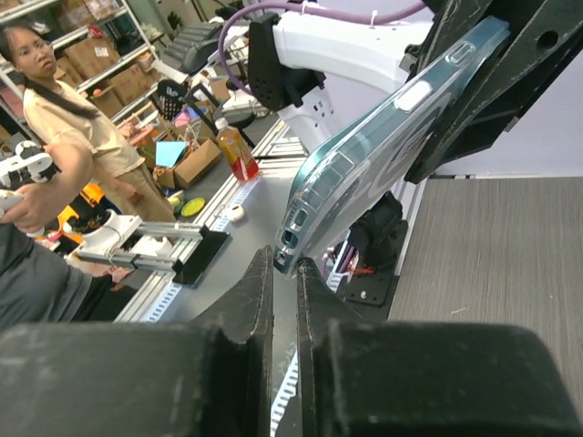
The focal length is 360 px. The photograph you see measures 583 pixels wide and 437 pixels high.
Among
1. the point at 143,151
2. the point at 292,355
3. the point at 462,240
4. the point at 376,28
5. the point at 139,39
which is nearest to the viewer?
the point at 376,28

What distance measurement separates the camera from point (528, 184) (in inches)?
26.01

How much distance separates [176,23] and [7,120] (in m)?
2.03

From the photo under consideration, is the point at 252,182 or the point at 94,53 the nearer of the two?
the point at 252,182

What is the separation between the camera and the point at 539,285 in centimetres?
51.6

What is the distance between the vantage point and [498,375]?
31 millimetres

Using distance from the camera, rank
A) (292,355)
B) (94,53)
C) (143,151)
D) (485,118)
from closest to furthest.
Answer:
(485,118) → (292,355) → (143,151) → (94,53)

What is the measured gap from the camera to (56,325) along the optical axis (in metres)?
0.03

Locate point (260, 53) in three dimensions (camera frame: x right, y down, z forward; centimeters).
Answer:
(-3.8, -19.7, 42.5)

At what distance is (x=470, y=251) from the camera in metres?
0.60

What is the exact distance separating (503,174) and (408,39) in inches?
20.47

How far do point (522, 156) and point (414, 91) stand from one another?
73.4 cm

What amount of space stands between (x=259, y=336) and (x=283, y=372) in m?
0.53

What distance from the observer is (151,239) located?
97.4cm

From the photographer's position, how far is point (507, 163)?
0.74 m

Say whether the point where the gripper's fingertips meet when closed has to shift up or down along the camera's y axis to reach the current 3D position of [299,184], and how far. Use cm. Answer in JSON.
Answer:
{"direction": "up", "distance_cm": 2.9}

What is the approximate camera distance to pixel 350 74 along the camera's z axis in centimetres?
37.1

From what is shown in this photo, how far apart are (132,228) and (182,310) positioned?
38.1cm

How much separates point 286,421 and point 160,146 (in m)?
2.83

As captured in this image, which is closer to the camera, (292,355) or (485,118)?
(485,118)

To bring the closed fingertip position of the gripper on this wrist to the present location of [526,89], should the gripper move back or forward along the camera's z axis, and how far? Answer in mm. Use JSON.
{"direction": "forward", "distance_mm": 26}

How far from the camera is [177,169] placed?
277.9 cm

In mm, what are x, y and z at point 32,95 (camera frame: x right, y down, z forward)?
(-1015, -480, 1375)

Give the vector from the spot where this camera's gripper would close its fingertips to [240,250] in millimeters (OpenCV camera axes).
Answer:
(-118, 56, 667)

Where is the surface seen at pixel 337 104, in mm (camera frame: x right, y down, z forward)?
(104, -265, 826)

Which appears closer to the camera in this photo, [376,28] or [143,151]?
[376,28]

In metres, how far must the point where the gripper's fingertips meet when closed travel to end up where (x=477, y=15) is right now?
0.14
